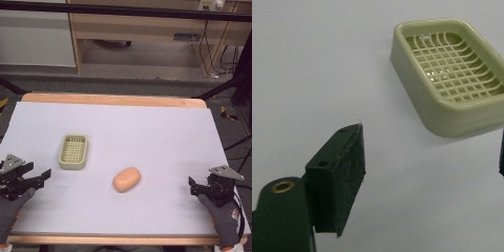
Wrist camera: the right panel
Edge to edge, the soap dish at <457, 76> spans 91 mm.
